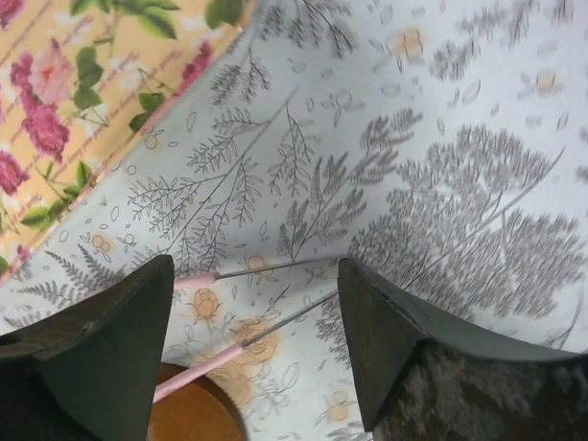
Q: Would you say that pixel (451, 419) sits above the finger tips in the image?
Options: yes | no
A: no
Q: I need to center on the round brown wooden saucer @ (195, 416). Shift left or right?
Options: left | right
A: left
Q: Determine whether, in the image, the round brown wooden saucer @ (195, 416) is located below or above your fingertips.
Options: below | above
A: below
